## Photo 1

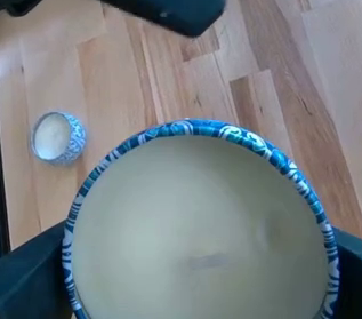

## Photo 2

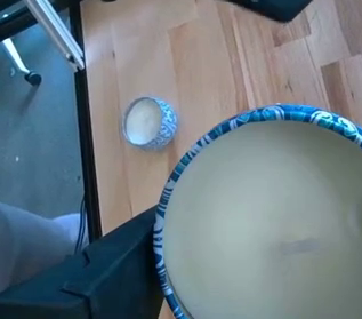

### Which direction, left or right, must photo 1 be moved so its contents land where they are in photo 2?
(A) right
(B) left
A

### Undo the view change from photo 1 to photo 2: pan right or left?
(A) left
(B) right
B

